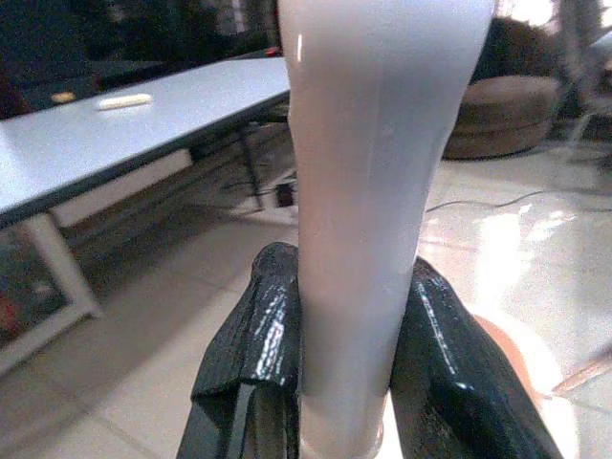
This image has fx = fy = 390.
How much farther from the camera is point column 97, row 412 than point column 406, row 214? Answer in a sentence.
=> Point column 97, row 412 is more remote from the camera than point column 406, row 214 by 0.874 meters.
Is point column 586, row 318 nearer to the camera than point column 322, row 311, or the other way round? Answer in a sentence.
=> Between point column 322, row 311 and point column 586, row 318, the lens is nearest to point column 322, row 311.
Depth reading at point column 351, row 266? Answer in a sentence.
=> Relative to the camera, point column 351, row 266 sits at a depth of 0.064 meters.
What's the z-distance of point column 379, row 339 from the camera? Answer in a sentence.
=> As far as I can tell, point column 379, row 339 is 0.073 meters from the camera.
Range to point column 219, row 335? Answer in a sentence.
=> Looking through the camera, point column 219, row 335 is about 0.069 meters away.
I'm wondering how far point column 219, row 335 is from point column 379, row 339. Answer in a sentence.
=> The direct distance between point column 379, row 339 and point column 219, row 335 works out to 0.029 meters.
How far are point column 97, row 412 and point column 406, row 214 from each other? Answer in a sentence.
=> A straight line from point column 97, row 412 to point column 406, row 214 would be 1.111 meters long.
